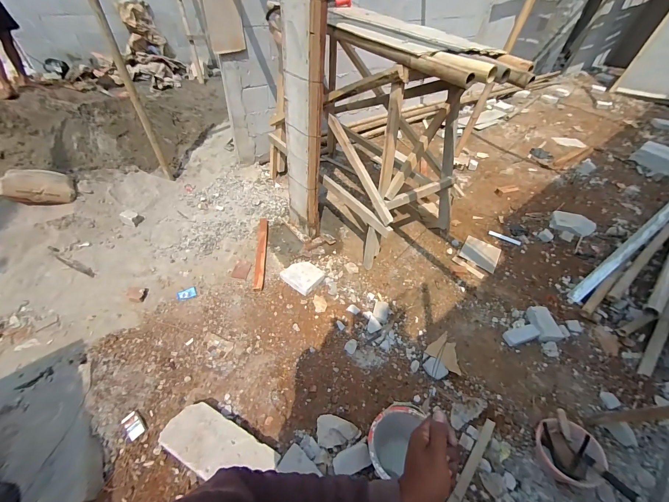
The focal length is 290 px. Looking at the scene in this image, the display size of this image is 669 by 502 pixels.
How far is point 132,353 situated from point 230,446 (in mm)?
800

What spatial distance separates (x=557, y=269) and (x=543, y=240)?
356 millimetres

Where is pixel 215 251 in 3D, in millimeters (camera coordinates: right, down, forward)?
(-874, 1, 2110)

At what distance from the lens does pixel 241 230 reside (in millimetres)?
2294

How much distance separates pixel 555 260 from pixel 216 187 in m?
2.914

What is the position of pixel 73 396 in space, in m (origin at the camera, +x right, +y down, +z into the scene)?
(-1.275, 0.712, 1.402)

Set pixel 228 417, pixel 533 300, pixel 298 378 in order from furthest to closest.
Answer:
pixel 533 300 → pixel 298 378 → pixel 228 417

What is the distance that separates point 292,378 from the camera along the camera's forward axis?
1.503m

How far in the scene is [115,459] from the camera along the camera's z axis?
1258mm

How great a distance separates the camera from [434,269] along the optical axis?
2.043 m

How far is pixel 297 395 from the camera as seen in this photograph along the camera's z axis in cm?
143.9

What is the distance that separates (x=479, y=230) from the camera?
7.977 feet

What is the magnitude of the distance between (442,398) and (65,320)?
86.06 inches

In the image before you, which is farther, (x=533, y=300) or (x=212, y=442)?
(x=533, y=300)

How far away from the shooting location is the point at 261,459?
1.197 meters

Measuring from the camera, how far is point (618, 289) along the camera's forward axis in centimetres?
192.0

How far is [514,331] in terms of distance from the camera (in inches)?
68.44

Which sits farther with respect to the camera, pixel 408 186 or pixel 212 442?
pixel 408 186

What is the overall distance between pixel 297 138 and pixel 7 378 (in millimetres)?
2026

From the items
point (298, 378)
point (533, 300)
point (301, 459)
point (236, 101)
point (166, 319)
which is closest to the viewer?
point (301, 459)

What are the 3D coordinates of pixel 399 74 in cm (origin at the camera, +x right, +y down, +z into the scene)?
(28.4, -77.6, 126.6)

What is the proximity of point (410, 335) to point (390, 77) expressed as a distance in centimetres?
138.3

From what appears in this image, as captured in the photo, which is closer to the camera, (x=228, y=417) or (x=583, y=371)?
(x=228, y=417)
